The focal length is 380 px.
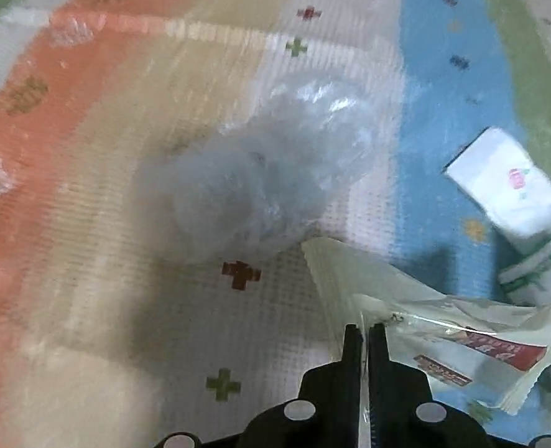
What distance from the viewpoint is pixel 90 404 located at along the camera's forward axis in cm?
16.1

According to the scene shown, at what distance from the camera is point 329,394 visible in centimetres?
8.2

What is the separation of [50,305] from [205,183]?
0.372 feet

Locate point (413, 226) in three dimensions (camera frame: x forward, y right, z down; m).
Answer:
(0.223, 0.084, 0.001)

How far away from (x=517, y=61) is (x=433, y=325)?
1.197 feet

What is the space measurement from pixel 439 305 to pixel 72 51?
12.23 inches

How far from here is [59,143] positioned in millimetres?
221

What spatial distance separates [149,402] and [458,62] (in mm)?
352

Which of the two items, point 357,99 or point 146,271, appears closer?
point 357,99

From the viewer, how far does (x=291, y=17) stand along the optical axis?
0.960 feet

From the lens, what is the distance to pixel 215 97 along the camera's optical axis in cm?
24.7

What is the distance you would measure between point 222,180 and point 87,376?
0.12 metres

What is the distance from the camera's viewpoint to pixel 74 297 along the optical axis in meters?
0.18

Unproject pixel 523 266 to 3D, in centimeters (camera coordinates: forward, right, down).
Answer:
(20.0, 15.3, 2.5)

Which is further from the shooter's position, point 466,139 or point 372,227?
point 466,139

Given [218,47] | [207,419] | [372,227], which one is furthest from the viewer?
[218,47]

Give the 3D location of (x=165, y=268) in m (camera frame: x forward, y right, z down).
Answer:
(0.196, -0.059, 0.022)

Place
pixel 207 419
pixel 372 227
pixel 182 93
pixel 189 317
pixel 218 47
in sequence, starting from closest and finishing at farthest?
pixel 207 419 → pixel 189 317 → pixel 372 227 → pixel 182 93 → pixel 218 47

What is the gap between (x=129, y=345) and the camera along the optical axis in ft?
0.58

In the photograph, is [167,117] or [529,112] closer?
[167,117]

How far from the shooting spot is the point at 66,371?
0.17 meters

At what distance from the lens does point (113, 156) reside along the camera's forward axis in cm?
22.1

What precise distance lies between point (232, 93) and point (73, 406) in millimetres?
212
